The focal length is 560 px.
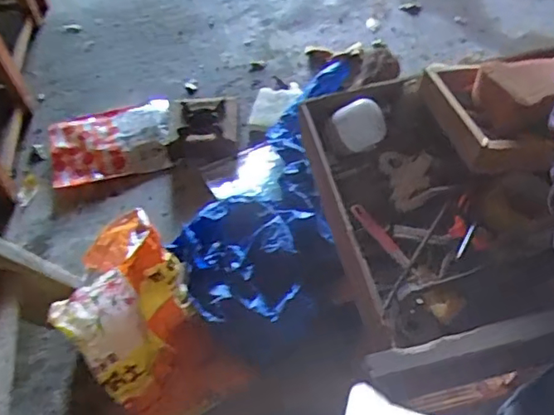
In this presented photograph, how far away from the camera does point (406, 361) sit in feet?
2.166

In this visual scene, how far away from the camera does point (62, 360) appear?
1278mm

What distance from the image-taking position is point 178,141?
1512mm

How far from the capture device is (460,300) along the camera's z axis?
0.773 meters

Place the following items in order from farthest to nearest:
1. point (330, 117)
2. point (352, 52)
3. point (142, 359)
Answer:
point (352, 52) > point (142, 359) > point (330, 117)

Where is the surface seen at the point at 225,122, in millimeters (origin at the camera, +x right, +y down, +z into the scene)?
(-146, -240, 1578)

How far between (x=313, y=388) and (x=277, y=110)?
804 millimetres

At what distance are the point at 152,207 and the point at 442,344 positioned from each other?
96.4 centimetres

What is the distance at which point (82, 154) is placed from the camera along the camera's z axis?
156.9cm

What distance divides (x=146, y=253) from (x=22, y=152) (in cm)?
79.9

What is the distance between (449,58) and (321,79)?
1.496 feet

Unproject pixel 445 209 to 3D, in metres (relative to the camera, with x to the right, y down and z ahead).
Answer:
(0.258, 0.004, 0.851)

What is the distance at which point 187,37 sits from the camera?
1.908m

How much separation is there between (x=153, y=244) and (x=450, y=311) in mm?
542

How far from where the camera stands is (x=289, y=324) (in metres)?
1.194

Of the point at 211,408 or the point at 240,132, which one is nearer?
the point at 211,408

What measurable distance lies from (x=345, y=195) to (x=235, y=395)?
20.35 inches

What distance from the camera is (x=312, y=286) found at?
3.859ft

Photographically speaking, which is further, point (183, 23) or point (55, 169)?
point (183, 23)

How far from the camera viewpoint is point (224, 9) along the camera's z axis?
201.6cm

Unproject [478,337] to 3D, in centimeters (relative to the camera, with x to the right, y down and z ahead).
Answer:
(24.2, 15.7, 67.1)

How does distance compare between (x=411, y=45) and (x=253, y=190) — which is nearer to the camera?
(x=253, y=190)

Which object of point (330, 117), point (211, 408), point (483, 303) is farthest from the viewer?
point (211, 408)
